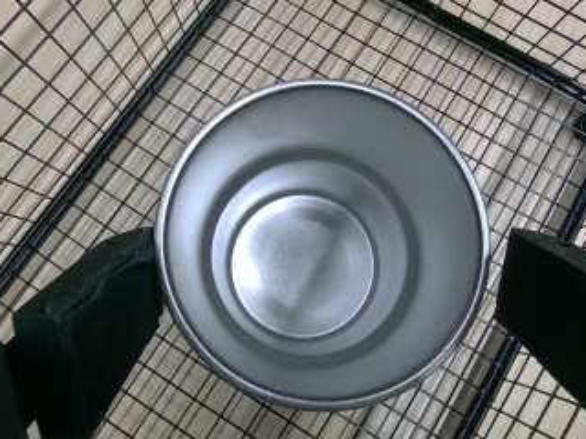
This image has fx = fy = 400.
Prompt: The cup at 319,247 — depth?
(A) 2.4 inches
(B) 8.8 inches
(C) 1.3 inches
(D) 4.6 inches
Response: (D)

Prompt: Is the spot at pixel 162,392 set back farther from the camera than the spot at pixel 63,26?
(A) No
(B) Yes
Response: (A)

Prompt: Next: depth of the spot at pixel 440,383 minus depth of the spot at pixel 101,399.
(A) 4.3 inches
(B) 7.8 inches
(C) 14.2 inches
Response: (A)

